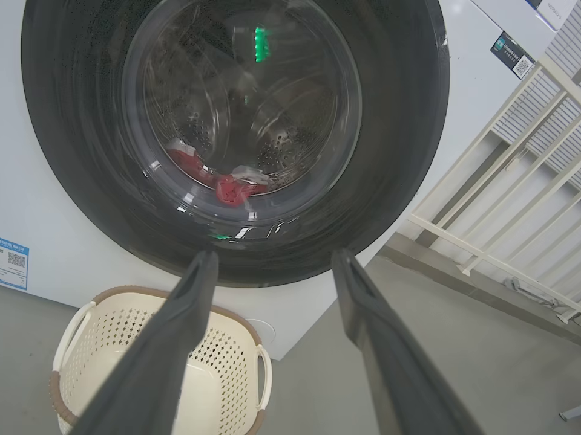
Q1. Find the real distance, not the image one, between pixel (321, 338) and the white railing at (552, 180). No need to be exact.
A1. approx. 159 centimeters

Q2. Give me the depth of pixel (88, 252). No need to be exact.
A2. approx. 47 centimeters

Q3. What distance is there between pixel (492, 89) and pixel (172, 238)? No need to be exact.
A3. approx. 50 centimeters

